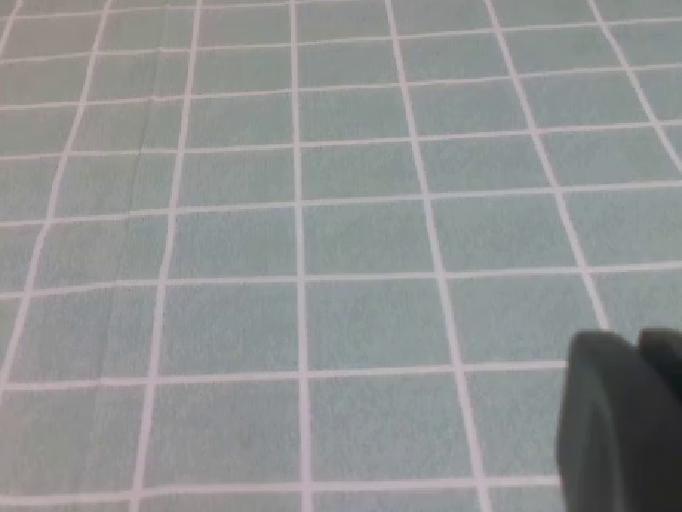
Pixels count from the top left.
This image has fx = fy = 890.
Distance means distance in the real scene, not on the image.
The point at [478, 276] and the point at [365, 511] sit about 97 millimetres from each other.
The estimated distance from the point at [527, 475] to the point at [303, 503] is 63 millimetres.
The camera sees the point at [527, 475] at a depth of 256 millimetres.
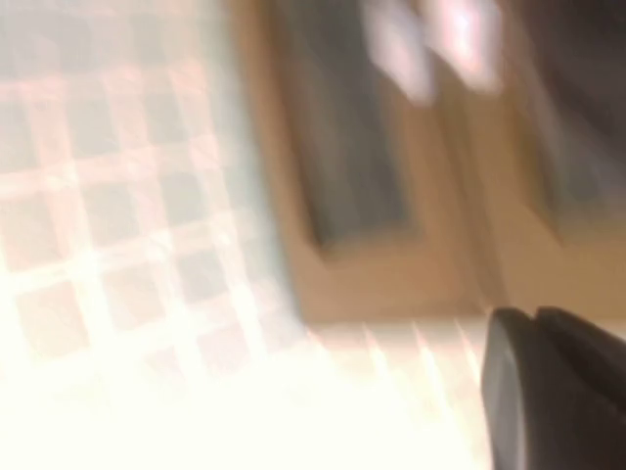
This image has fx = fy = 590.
The point at [250, 400] and the point at [124, 366] sit about 76 millimetres from each other.
The estimated distance from the point at [411, 160] to the point at [43, 117] is 187 millimetres.
The camera sees the point at [307, 258] at a depth of 328 millimetres.
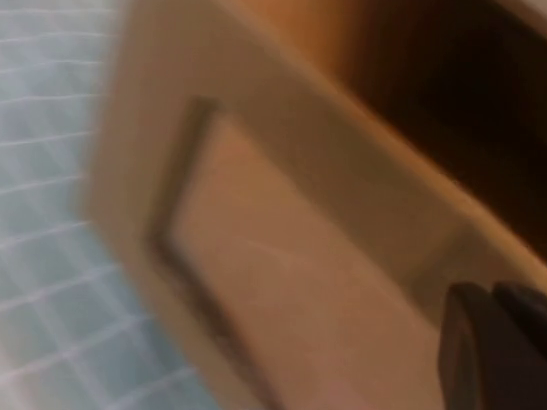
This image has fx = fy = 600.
The point at [74, 182] and the point at [93, 366] sit about 166 millimetres from each other.
The estimated distance from the point at [509, 337] to the point at [115, 311] is 347 millimetres.
The camera sees the point at [66, 194] at a depth of 460 millimetres.
